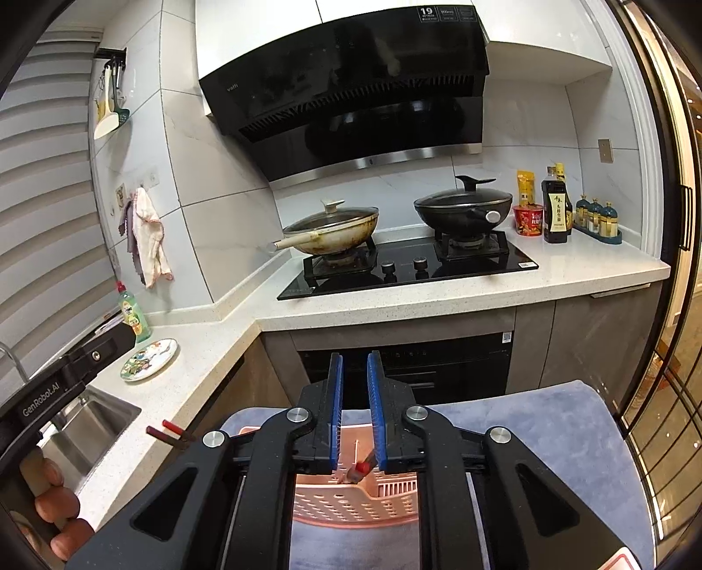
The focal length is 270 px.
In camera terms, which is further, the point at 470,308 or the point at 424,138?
the point at 424,138

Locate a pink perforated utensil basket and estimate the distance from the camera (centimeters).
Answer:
[351, 504], 20.0 centimeters

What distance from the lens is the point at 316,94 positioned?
2.168ft

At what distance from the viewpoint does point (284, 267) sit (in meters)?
1.126

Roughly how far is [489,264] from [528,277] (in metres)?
0.127

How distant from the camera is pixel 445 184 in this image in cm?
100.2

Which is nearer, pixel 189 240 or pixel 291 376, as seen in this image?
pixel 189 240

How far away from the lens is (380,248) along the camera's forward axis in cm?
103.9

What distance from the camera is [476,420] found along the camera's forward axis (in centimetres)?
34.5

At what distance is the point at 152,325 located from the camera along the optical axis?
2.719 ft

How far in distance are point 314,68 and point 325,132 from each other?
0.291m

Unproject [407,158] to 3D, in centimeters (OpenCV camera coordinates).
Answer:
(21.1, -52.5, 94.0)

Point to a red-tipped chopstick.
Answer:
[361,468]

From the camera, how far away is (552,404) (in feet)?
1.022

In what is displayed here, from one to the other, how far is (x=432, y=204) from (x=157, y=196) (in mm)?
814

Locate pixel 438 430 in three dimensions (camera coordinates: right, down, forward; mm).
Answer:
(25, 40, 70)

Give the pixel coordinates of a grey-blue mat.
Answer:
(527, 439)

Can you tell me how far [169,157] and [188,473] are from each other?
81.0 centimetres

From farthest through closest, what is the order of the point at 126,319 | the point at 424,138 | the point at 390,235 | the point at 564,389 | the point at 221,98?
the point at 390,235
the point at 424,138
the point at 126,319
the point at 221,98
the point at 564,389

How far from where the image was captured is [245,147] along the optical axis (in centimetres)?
89.1
